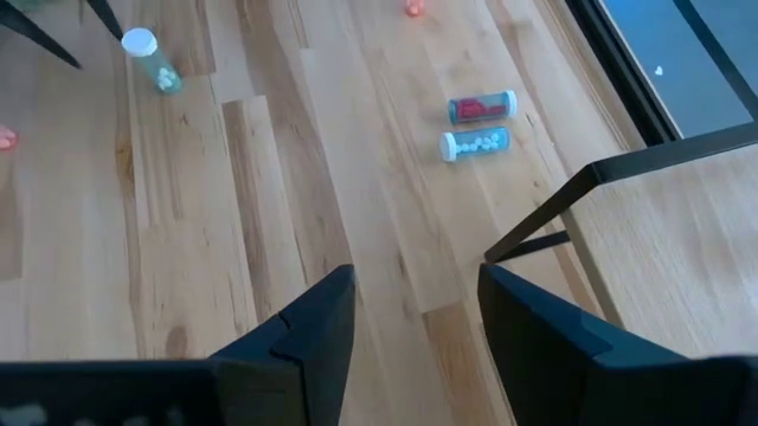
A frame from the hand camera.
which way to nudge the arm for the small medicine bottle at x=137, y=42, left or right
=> left
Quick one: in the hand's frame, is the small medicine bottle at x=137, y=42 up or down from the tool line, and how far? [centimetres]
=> 7.9 centimeters up
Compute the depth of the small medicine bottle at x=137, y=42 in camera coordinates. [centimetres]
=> approx. 32.8 centimeters
